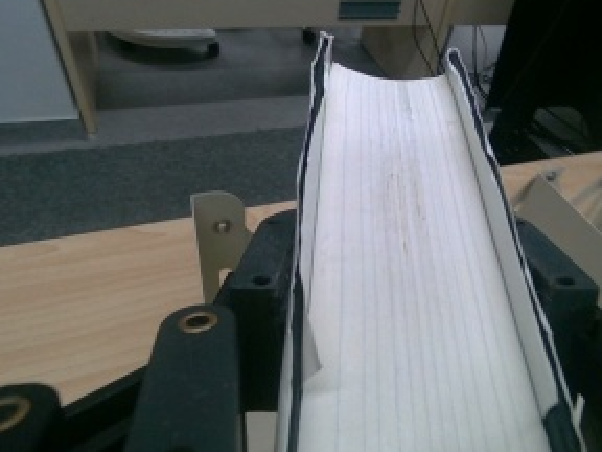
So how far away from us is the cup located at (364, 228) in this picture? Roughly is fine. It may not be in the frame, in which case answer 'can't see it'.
can't see it
What is the depth value of the spot at (335, 201)? Roughly is fine.
9 centimetres.
Range to the book located at (412, 273)? Roughly is fine. It may not be in the frame, in which case answer 'can't see it'.
8 centimetres.
How much is the distance from the spot at (586, 78) to the spot at (404, 218)? Roughly is fine.
163 centimetres.
